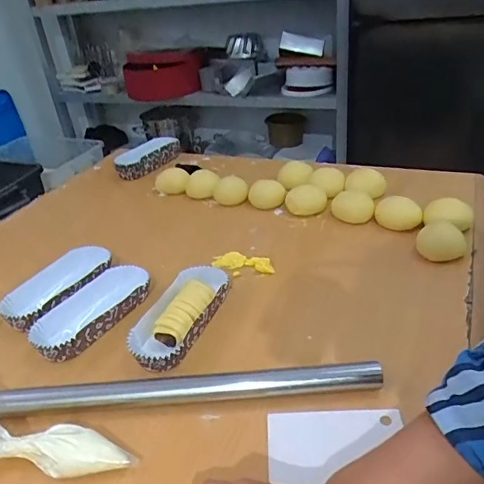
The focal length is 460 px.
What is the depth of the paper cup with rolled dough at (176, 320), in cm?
49.4
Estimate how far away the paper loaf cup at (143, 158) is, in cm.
89.0
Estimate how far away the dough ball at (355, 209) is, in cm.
66.1
